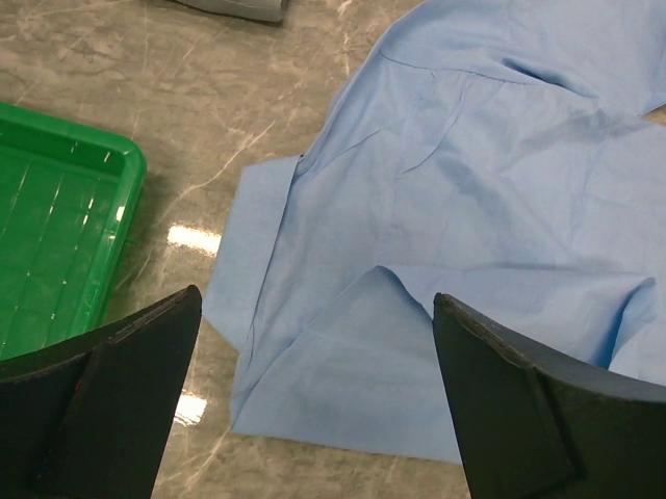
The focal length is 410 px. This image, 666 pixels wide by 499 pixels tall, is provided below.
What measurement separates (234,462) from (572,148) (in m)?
0.42

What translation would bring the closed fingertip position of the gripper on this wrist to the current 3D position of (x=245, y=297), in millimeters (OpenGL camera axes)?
(-59, -17, -158)

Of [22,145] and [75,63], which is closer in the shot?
[22,145]

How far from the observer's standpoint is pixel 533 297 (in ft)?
1.17

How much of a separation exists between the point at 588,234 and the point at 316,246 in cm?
27.0

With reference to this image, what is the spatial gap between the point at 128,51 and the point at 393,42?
0.23m

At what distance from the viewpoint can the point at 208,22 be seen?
0.35 meters

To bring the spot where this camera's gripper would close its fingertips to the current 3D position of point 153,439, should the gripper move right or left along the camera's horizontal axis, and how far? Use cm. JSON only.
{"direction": "left", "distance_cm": 4.4}

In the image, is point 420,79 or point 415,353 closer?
point 415,353

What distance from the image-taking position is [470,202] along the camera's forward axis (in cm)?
37.5

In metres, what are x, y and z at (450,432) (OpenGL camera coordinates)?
(0.101, -0.154, -0.344)

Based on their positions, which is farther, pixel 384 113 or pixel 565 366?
pixel 384 113

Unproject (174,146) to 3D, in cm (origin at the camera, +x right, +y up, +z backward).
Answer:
(-12.9, 8.7, -33.2)

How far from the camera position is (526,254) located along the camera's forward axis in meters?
0.38

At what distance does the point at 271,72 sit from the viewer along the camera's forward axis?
0.35m

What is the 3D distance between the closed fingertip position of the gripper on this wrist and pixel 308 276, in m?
0.18

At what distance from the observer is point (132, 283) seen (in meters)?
0.32

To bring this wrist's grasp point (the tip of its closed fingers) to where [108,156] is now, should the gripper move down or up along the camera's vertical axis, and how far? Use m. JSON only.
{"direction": "up", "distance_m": 0.084}

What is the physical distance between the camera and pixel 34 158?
30.9 centimetres

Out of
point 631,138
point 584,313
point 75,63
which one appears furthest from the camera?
point 631,138

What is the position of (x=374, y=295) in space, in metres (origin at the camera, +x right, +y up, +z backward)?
(0.036, -0.037, -0.342)

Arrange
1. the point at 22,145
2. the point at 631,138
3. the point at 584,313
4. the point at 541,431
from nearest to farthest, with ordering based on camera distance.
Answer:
the point at 541,431 → the point at 22,145 → the point at 584,313 → the point at 631,138

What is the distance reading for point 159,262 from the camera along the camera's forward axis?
32.0 cm

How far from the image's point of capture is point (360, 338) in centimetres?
34.0

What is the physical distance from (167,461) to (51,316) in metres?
0.14

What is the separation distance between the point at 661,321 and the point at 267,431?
0.37 m
